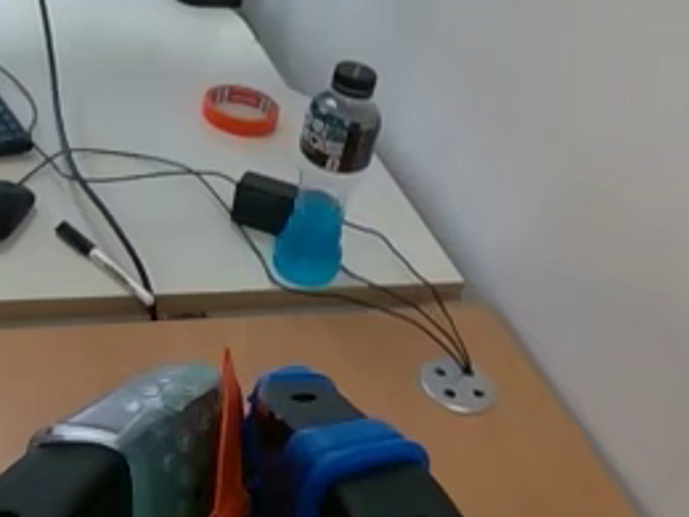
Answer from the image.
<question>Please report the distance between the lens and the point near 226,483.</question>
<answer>I'd say 12.1 cm.</answer>
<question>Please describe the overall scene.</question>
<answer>A white desk and a light brown wooden surface meet beside a plain pale wall. On the white desk are a bottle of blue liquid, a roll of tape, a marker and some dark cables, with parts of a keyboard and mouse at the left edge. The gripper's fingers reach in from the bottom of the view.</answer>
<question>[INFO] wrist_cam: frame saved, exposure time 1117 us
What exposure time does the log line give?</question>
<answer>The log line gives an exposure time of 1117 us.</answer>
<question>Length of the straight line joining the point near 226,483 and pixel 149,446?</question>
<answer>Around 1.9 cm.</answer>
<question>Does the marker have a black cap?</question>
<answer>Yes, it does.</answer>
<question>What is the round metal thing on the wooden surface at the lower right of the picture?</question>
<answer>It is a silver disc with holes in it, with cables running into it.</answer>
